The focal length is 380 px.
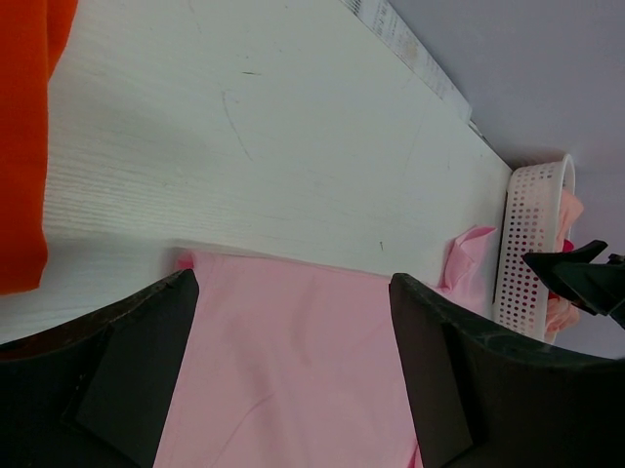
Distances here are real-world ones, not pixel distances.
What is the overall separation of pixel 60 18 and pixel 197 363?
16.6cm

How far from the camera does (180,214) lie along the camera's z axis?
191 mm

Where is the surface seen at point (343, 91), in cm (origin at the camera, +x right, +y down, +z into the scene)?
(2.8, -11.0, 28.6)

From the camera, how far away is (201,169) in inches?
7.81

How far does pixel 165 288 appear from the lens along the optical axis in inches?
4.80

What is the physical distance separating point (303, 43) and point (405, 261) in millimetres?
237

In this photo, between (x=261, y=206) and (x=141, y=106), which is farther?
(x=261, y=206)

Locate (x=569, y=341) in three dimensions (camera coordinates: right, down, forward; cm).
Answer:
(55.1, 21.7, 78.9)

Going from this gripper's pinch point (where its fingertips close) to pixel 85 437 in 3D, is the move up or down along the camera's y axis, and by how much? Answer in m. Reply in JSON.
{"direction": "down", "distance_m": 0.024}

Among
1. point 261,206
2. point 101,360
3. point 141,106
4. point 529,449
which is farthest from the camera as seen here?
point 261,206

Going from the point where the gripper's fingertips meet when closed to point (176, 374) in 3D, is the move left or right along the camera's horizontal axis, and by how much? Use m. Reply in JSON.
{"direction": "left", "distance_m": 0.038}

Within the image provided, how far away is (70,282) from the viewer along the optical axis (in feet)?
0.511

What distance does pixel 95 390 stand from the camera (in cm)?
8.0

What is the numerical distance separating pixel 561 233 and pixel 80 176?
2.772 feet

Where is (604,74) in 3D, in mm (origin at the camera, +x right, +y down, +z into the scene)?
(325, -177, 412)

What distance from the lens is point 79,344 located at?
78 millimetres

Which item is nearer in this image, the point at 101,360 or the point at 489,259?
the point at 101,360

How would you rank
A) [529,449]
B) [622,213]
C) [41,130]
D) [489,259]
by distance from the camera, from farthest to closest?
[622,213]
[489,259]
[41,130]
[529,449]

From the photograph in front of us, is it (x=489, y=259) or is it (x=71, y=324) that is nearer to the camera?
(x=71, y=324)

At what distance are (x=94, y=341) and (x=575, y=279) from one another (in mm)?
559

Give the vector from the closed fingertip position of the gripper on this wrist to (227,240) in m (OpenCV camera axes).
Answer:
(-0.039, -0.015, 0.066)

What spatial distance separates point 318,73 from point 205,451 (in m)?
0.248

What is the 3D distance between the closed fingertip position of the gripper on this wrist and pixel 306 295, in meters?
0.127

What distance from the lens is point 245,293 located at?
229 mm

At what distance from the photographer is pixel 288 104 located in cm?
24.2

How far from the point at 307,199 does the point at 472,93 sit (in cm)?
35.2

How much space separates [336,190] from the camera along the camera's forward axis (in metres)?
0.291
